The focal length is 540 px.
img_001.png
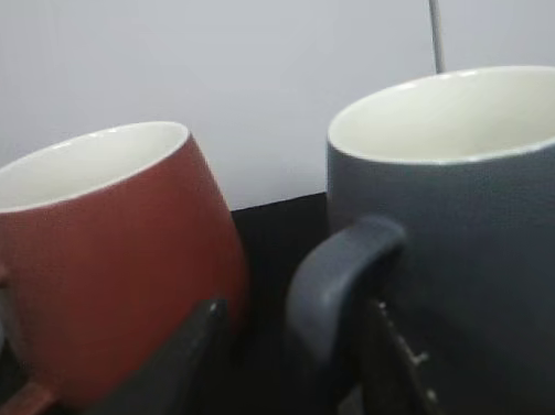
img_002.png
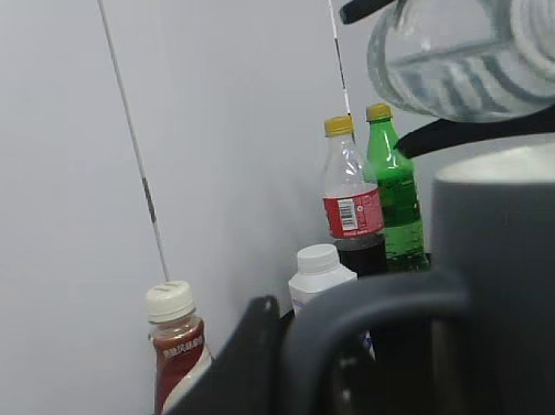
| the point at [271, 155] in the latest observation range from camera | 69.7 cm |
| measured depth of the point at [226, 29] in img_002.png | 64.5 cm |
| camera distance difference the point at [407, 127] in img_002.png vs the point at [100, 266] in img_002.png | 27.7 cm |
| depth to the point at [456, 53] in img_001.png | 30.6 cm |
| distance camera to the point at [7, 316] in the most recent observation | 43.8 cm |
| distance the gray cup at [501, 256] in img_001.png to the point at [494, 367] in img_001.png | 3.0 cm |
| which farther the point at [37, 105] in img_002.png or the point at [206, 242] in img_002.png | The point at [206, 242] in img_002.png |
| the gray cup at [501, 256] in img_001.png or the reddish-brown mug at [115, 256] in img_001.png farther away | The reddish-brown mug |
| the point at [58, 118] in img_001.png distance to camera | 32.2 cm |
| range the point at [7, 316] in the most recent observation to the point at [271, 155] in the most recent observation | 36.5 cm |
